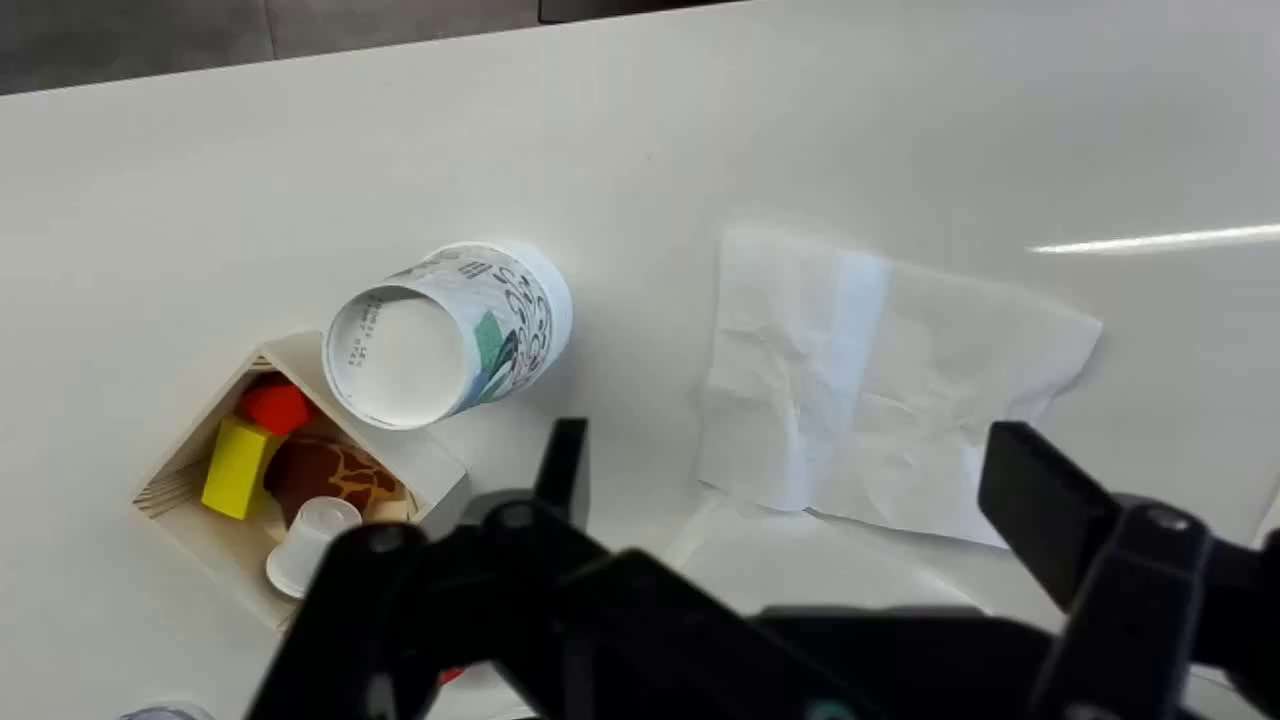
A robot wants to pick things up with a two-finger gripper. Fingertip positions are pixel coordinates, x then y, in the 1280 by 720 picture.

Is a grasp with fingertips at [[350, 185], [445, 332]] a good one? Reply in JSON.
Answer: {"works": false, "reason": "finger_hits_object"}

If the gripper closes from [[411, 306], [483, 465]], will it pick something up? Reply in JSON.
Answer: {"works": false, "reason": "finger_hits_object"}

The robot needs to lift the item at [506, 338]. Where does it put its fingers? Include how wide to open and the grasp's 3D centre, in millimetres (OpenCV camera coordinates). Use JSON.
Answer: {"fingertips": [[396, 254], [486, 425]], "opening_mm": 85, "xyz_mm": [-90, -9, 327]}

